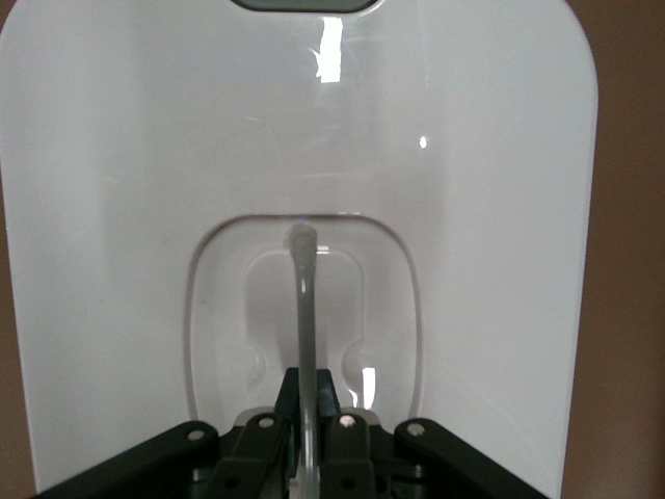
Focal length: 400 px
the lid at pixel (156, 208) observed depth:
6.2 inches
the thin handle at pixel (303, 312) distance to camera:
6.1 inches
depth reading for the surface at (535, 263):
6.2 inches
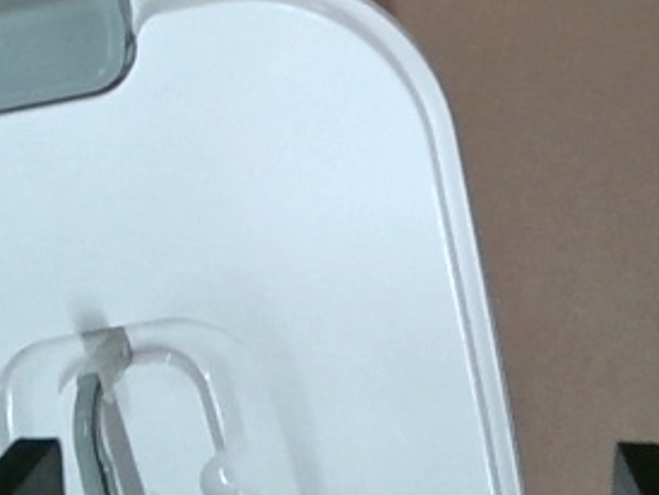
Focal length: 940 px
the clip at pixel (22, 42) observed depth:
10.5 inches
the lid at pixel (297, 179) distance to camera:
11.0 inches
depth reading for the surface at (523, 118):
16.5 inches
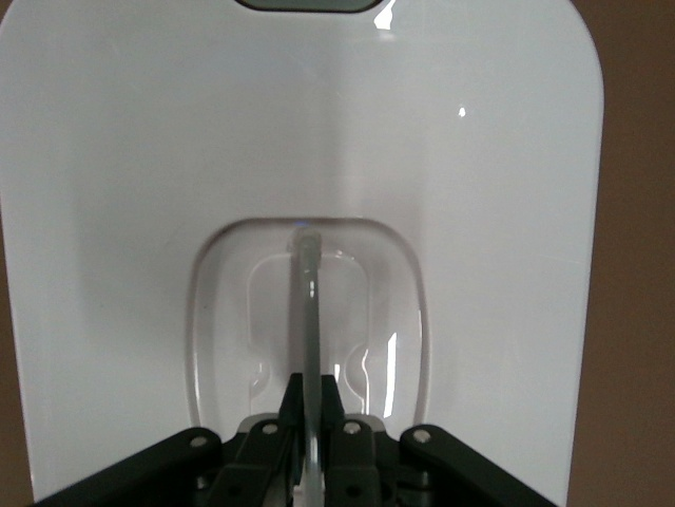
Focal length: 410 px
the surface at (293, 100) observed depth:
6.6 inches
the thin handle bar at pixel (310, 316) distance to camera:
6.8 inches
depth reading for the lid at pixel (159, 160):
6.7 inches
